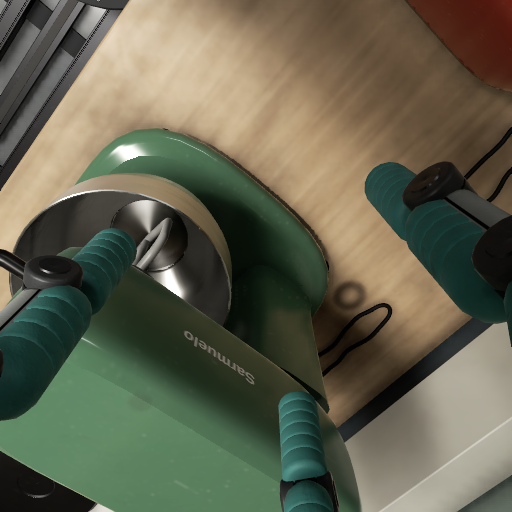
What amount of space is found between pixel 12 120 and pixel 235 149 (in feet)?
3.577

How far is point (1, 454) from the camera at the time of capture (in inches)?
25.68

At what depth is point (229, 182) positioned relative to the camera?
55.0cm

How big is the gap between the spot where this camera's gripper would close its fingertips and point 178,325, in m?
0.186

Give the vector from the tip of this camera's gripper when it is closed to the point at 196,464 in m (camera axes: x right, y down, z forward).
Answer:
(-0.042, 0.121, 0.140)

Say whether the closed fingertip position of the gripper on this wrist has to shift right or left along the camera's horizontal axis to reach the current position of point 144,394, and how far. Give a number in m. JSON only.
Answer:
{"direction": "left", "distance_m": 0.071}

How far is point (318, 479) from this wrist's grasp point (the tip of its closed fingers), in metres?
0.064

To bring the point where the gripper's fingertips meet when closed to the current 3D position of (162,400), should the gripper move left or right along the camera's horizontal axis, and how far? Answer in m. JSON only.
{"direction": "left", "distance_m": 0.061}

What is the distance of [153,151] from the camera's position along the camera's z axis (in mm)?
532

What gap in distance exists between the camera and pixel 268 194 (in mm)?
571

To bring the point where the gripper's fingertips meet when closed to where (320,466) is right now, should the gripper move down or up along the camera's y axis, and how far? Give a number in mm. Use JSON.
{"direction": "down", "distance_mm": 57}

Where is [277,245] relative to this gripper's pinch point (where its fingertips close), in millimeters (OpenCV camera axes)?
(23, -28, 417)

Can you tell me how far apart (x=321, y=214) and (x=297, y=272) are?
8.1 centimetres

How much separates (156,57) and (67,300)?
1.542 feet

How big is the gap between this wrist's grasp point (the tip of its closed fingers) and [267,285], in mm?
393

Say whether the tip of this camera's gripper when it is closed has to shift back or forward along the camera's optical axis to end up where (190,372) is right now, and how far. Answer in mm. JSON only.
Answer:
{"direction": "forward", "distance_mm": 143}

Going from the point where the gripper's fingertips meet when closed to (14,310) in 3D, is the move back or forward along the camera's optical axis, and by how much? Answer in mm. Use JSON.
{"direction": "back", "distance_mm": 55}

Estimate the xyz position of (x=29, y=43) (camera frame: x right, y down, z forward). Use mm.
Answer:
(-620, -582, 1289)

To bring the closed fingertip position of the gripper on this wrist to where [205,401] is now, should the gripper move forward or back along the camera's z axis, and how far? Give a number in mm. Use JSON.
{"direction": "forward", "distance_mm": 136}

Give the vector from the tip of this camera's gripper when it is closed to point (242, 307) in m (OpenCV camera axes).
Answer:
(-0.019, 0.044, 0.372)
